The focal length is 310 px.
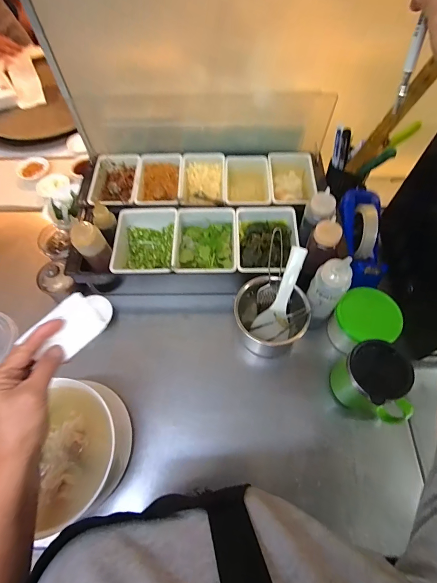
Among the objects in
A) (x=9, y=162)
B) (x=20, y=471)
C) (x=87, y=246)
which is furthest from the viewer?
(x=9, y=162)

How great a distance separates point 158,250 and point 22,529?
451 millimetres

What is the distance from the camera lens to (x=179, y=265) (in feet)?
1.831

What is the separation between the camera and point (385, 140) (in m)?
0.539

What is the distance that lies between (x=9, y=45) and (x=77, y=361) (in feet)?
4.390

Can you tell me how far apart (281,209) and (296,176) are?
0.139 meters

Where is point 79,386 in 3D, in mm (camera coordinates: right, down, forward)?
(-195, 133, 437)

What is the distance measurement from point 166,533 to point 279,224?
1.672ft

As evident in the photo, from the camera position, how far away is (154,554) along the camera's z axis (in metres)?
0.234

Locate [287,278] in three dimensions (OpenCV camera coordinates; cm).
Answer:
(11.4, -2.1, 51.6)

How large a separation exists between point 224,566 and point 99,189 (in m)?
0.656

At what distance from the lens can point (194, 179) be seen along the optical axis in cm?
66.9

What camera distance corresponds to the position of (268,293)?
528mm

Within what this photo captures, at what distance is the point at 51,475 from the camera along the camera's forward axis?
408mm

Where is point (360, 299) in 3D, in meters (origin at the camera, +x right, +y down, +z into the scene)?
(0.235, 0.014, 0.517)

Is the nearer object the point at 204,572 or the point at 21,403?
the point at 204,572

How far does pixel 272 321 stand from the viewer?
1.712ft

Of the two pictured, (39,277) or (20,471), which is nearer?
(20,471)

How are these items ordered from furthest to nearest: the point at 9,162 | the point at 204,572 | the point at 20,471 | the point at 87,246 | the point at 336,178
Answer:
1. the point at 9,162
2. the point at 336,178
3. the point at 87,246
4. the point at 20,471
5. the point at 204,572

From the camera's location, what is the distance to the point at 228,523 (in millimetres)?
244

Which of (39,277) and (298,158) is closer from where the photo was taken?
(39,277)

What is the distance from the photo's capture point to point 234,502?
0.266 meters

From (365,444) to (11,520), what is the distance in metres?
0.459
